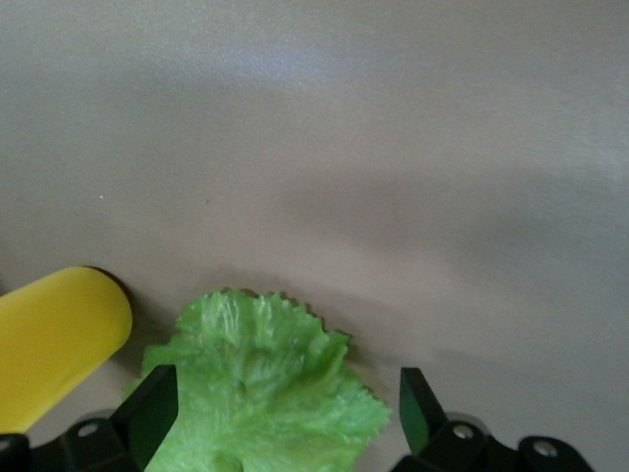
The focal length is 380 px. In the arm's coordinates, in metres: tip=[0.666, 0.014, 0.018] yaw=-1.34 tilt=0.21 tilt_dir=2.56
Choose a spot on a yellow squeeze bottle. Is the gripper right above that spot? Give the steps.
Yellow squeeze bottle: at (64, 322)
Going straight down, the gripper lands at: (295, 365)
Offset right in the image ~ -0.089 m
Offset up in the image ~ 0.029 m
Image right, in the arm's axes = (cos(yaw), sin(yaw)) = (cos(-1.34), sin(-1.34)) = (0.229, -0.973)
Image up, in the arm's axes = (-sin(yaw), cos(yaw)) = (0.973, 0.229)
Move = offset right * image right + offset up * image up = -0.089 * (0.229, -0.973) + 0.029 * (0.973, 0.229) = (0.008, 0.093) m
New position = tip + move = (0.666, 0.014) + (0.008, 0.093) = (0.674, 0.107) m
Distance to move = sqrt(0.008**2 + 0.093**2) = 0.093 m
Lined up (within 0.02 m)? 0.093 >= 0.02, so no
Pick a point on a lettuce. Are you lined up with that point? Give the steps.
Lettuce: at (271, 402)
Going straight down, the gripper lands at: (295, 365)
Offset right in the image ~ -0.012 m
Offset up in the image ~ -0.020 m
Image right, in the arm's axes = (cos(yaw), sin(yaw)) = (cos(-1.34), sin(-1.34)) = (0.229, -0.973)
Image up, in the arm's axes = (-sin(yaw), cos(yaw)) = (0.973, 0.229)
Move = offset right * image right + offset up * image up = -0.012 * (0.229, -0.973) + (-0.020) * (0.973, 0.229) = (-0.022, 0.007) m
New position = tip + move = (0.666, 0.014) + (-0.022, 0.007) = (0.644, 0.021) m
Distance to move = sqrt((-0.022)**2 + 0.007**2) = 0.023 m
Lined up (within 0.02 m)? 0.023 >= 0.02, so no
